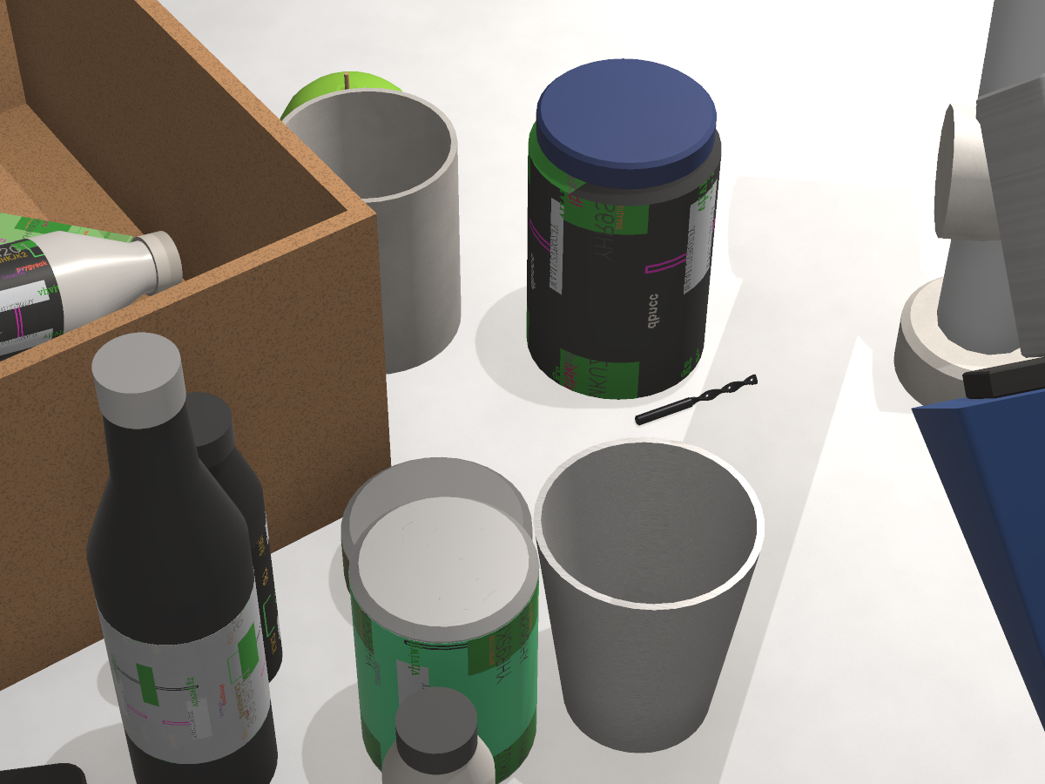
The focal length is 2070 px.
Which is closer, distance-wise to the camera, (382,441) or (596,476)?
(596,476)

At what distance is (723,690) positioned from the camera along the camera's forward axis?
0.894 meters

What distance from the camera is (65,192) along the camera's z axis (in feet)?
3.697

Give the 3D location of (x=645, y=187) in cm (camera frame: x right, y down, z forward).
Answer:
(5.5, -9.1, 92.4)

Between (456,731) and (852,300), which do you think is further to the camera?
(852,300)

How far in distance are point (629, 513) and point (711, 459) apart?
0.162ft

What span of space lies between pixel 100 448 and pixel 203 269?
22.1 centimetres

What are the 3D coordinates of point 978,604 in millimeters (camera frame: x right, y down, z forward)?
(204, 95, 929)

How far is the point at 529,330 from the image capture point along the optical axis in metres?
1.025

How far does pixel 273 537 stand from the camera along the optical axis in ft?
3.090

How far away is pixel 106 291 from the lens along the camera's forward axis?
3.212 feet

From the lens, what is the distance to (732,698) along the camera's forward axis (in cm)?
89.1

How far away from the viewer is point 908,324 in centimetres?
101.0

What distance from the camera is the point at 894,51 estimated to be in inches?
48.38

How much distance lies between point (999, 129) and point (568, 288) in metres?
0.518

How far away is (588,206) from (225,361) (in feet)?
0.605

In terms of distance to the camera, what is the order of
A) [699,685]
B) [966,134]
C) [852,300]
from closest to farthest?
[699,685] → [966,134] → [852,300]

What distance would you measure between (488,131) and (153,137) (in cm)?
22.2

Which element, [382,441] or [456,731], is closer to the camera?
[456,731]

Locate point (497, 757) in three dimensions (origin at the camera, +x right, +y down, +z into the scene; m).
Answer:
(-0.010, 0.148, 0.841)

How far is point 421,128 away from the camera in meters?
1.019

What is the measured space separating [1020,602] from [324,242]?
1.498 feet

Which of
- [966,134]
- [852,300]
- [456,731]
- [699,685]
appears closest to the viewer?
[456,731]
